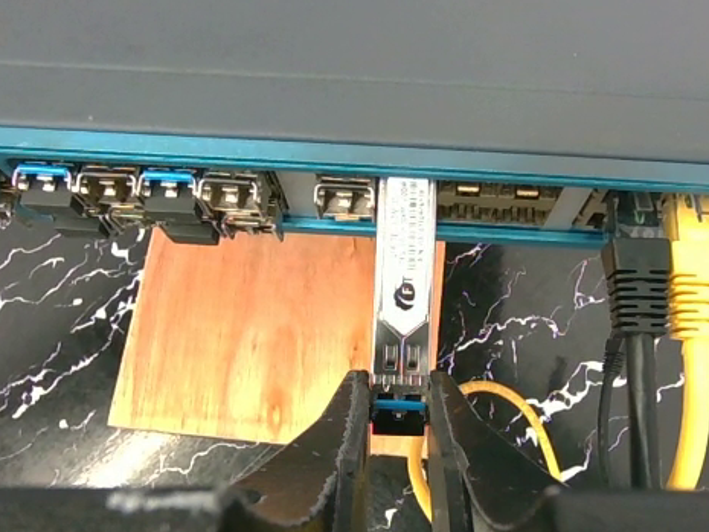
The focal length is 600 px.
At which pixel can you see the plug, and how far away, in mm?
(404, 273), 133 mm

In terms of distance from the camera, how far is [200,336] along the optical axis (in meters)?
0.44

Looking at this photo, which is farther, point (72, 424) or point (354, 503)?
point (72, 424)

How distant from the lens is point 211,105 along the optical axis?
0.14 metres

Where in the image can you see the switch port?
[490, 205]

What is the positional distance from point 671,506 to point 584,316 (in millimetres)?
441

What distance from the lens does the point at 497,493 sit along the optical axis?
7.3 cm

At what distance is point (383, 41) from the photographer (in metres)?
0.14

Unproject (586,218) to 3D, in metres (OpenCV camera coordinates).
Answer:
(0.060, -0.012, 0.150)

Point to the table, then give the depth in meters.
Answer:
(5, 319), 0.461 meters

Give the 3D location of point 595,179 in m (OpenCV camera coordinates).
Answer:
(0.052, -0.019, 0.126)

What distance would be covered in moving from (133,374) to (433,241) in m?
0.35

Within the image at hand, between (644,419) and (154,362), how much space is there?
37.2cm

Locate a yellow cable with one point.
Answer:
(694,262)

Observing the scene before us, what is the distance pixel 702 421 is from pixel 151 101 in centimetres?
14.1

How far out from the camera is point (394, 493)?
404 millimetres

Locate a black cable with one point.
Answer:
[630,279]

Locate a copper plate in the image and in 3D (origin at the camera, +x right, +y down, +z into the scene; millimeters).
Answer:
[266, 333], at (-63, 49, 436)

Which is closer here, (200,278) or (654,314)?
(654,314)

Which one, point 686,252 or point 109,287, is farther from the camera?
point 109,287

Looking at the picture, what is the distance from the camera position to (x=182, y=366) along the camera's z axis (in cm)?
43.0

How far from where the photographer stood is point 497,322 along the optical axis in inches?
17.47

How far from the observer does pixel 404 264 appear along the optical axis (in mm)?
134
